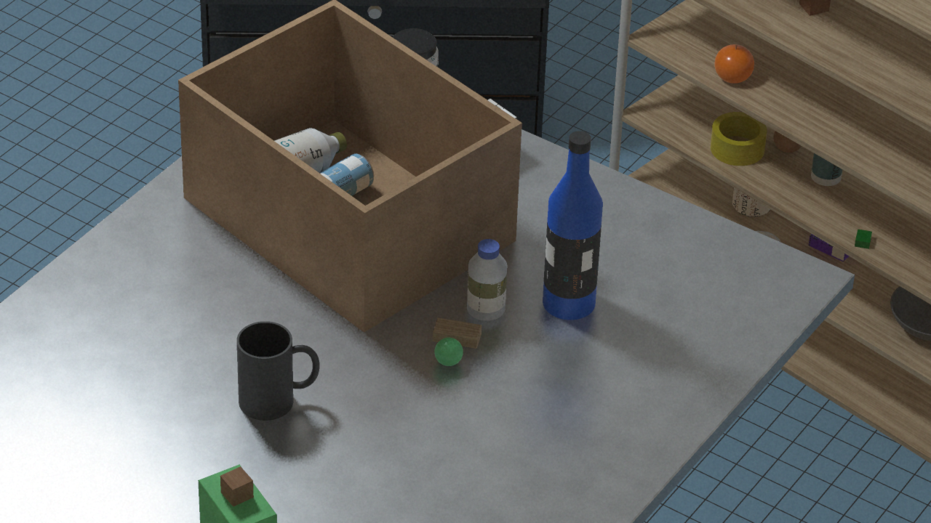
3D distance between the bottle seen at (x=573, y=237) and the cube seen at (x=236, y=486) (m)	0.64
the bottle seen at (x=573, y=237) breadth (m)	0.08
the mug seen at (x=268, y=370) - width (m)	0.11
the bottle seen at (x=573, y=237) range from camera (m)	4.04
